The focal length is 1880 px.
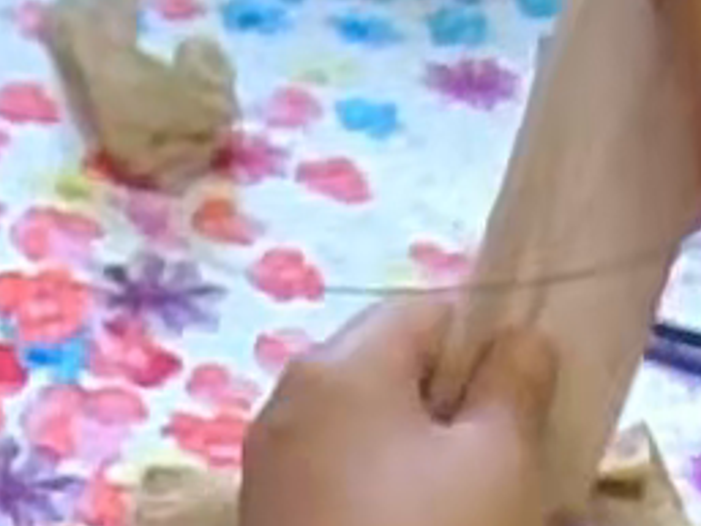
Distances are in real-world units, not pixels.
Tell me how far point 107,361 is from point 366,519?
0.242 metres

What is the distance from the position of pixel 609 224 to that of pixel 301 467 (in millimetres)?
102

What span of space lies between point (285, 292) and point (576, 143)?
8.77 inches

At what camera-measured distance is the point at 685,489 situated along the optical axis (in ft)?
2.045

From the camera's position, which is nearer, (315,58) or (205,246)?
(205,246)

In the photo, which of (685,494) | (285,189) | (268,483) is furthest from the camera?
(285,189)

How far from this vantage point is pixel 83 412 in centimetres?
59.7

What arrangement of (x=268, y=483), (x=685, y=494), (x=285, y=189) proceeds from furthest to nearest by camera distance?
(x=285, y=189) → (x=685, y=494) → (x=268, y=483)

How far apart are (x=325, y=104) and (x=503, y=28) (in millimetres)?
103

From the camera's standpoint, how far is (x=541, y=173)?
0.454 meters

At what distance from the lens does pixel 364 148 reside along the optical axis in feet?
2.443

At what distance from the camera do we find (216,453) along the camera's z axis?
1.957ft

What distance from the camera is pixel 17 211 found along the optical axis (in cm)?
67.1

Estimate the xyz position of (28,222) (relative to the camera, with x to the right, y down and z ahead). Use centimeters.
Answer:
(-11.5, -1.5, 66.7)

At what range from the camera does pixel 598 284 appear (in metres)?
0.462

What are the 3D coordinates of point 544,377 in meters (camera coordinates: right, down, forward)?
(0.047, 0.028, 0.463)

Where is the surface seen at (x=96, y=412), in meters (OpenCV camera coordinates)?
(-0.081, 0.048, 0.597)

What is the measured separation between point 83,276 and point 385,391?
24.1 cm

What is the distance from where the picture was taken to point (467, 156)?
0.751 metres

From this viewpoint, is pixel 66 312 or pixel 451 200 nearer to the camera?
pixel 66 312

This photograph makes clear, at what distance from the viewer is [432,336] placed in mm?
454

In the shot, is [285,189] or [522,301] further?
[285,189]

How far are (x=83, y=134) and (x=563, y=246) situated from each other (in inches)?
11.66
